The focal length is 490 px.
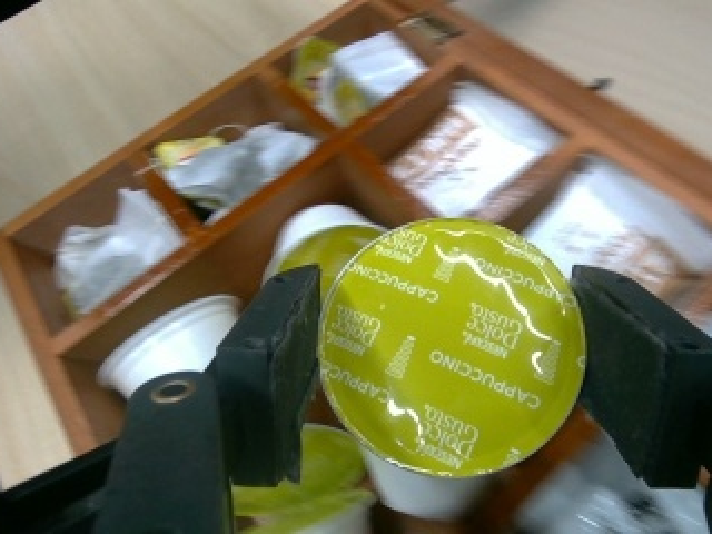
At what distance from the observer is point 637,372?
6.9cm

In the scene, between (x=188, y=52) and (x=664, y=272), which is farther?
(x=188, y=52)

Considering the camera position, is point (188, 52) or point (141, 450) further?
point (188, 52)

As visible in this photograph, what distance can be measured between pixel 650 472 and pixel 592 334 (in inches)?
0.91

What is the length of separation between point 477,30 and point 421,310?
0.164 meters

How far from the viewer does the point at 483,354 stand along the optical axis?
0.271 ft

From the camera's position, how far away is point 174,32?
32.7 centimetres

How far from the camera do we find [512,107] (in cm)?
17.9

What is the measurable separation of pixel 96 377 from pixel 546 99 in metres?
0.188

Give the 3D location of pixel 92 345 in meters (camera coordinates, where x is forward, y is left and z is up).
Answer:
(0.173, 0.089, -0.027)

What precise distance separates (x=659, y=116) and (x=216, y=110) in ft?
0.671

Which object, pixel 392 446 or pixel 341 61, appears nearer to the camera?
pixel 392 446

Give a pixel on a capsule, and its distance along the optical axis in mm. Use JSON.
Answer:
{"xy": [450, 343], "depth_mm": 84}

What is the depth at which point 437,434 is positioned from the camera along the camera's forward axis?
8.2 cm

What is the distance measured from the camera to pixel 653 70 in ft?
0.756

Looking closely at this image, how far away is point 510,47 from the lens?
0.633 feet

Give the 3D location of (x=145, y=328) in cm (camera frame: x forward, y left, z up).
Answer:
(18.0, 7.4, -2.2)

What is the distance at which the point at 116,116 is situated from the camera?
0.981 ft
